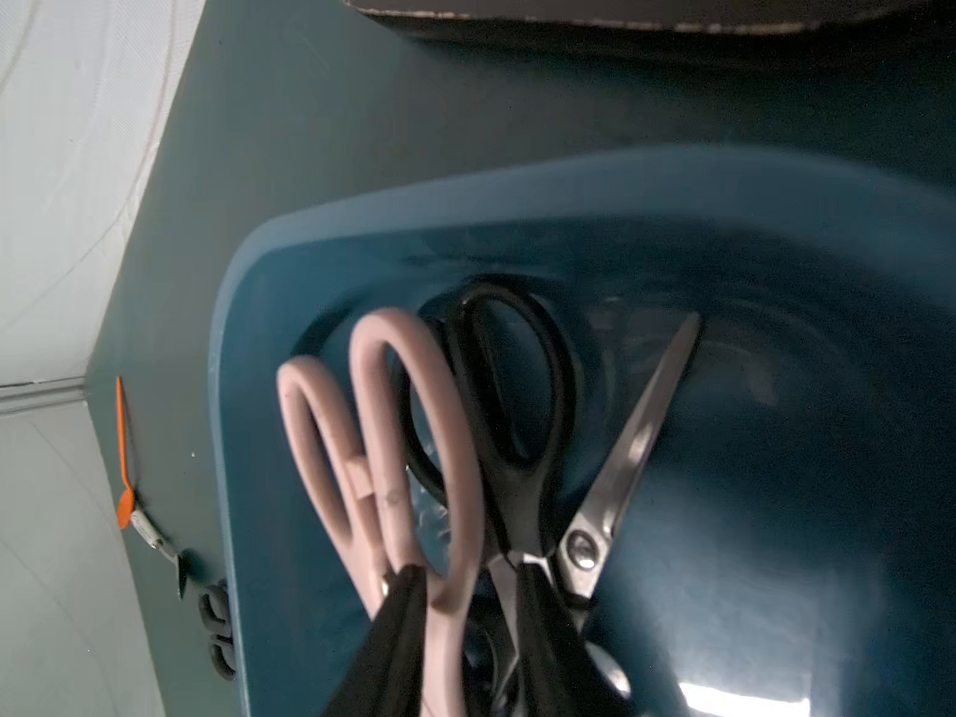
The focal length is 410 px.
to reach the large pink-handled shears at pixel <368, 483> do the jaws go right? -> no
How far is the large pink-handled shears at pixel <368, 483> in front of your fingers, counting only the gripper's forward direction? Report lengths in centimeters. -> 2.2 centimeters
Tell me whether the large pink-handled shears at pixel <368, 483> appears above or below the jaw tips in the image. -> above
